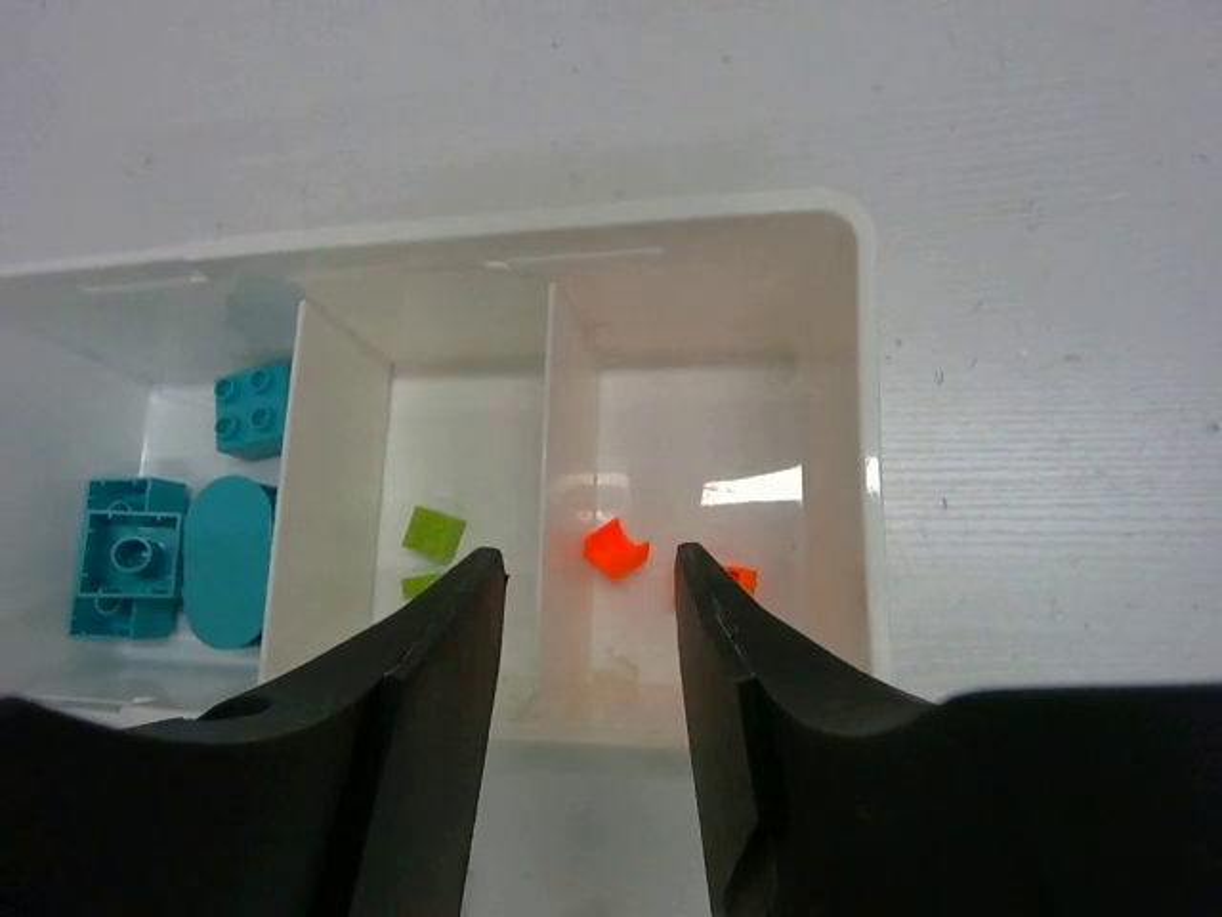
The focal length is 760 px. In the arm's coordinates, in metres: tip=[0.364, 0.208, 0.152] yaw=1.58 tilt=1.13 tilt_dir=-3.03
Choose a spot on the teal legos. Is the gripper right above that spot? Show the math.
Teal legos: pixel (134, 553)
Where the gripper would land: (680, 602)
Error right in the picture ≈ -0.201 m
Error up in the picture ≈ 0.020 m
Picture right, in the arm's axes = (cos(yaw), sin(yaw)) = (cos(1.58), sin(1.58)) = (-0.009, 1.000)
Picture up, in the arm's axes = (-sin(yaw), cos(yaw)) = (-1.000, -0.009)
Move = error right × picture right + error up × picture up = -0.201 × (-0.009, 1.000) + 0.020 × (-1.000, -0.009) = (-0.018, -0.201) m
Target = tip + move = (0.364, 0.208) + (-0.018, -0.201) = (0.346, 0.007) m
Distance to move = √((-0.018)² + (-0.201)²) = 0.202 m
Lined up (within 0.02 m)? 0.202 ≥ 0.02, so no
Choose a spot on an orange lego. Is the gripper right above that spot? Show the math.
Orange lego: pixel (613, 547)
Where the gripper would land: (680, 602)
Error right in the picture ≈ -0.022 m
Error up in the picture ≈ 0.019 m
Picture right, in the arm's axes = (cos(yaw), sin(yaw)) = (cos(1.58), sin(1.58)) = (-0.009, 1.000)
Picture up, in the arm's axes = (-sin(yaw), cos(yaw)) = (-1.000, -0.009)
Move = error right × picture right + error up × picture up = -0.022 × (-0.009, 1.000) + 0.019 × (-1.000, -0.009) = (-0.019, -0.022) m
Target = tip + move = (0.364, 0.208) + (-0.019, -0.022) = (0.345, 0.186) m
Distance to move = √((-0.019)² + (-0.022)²) = 0.029 m
Lined up (within 0.02 m)? 0.029 ≥ 0.02, so no
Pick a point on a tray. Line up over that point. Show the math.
Tray: pixel (573, 239)
Where the gripper would land: (680, 602)
Error right in the picture ≈ -0.013 m
Error up in the picture ≈ 0.091 m
Picture right, in the arm's axes = (cos(yaw), sin(yaw)) = (cos(1.58), sin(1.58)) = (-0.009, 1.000)
Picture up, in the arm's axes = (-sin(yaw), cos(yaw)) = (-1.000, -0.009)
Move = error right × picture right + error up × picture up = -0.013 × (-0.009, 1.000) + 0.091 × (-1.000, -0.009) = (-0.091, -0.014) m
Target = tip + move = (0.364, 0.208) + (-0.091, -0.014) = (0.273, 0.194) m
Distance to move = √((-0.091)² + (-0.014)²) = 0.092 m
Lined up before the move (within 0.02 m)? 0.092 ≥ 0.02, so no
